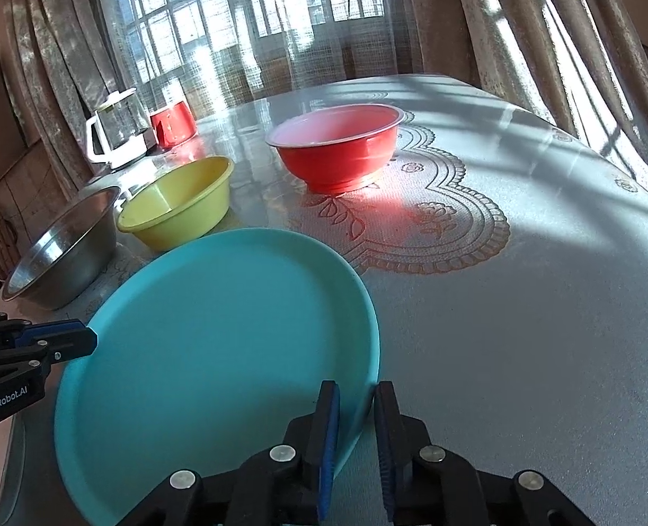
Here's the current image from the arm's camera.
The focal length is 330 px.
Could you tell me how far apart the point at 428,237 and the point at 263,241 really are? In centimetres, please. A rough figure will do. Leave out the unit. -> 11
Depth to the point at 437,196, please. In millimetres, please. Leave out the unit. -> 236
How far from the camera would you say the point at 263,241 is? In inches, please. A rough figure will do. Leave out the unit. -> 9
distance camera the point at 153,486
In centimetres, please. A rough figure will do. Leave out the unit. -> 11
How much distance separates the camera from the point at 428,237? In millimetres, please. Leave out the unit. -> 201
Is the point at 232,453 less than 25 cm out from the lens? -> Yes.
